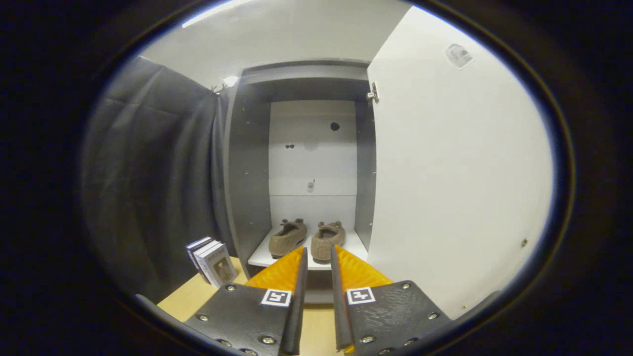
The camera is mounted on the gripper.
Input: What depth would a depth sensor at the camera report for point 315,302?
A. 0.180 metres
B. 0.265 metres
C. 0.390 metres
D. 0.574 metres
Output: C.
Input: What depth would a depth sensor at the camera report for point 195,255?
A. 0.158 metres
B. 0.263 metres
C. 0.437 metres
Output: C.
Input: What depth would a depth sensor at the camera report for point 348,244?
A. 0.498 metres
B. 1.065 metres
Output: A.
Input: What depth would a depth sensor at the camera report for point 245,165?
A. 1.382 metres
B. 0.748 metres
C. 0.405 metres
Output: C.
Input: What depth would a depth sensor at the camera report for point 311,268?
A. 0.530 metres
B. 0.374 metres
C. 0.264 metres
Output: B.
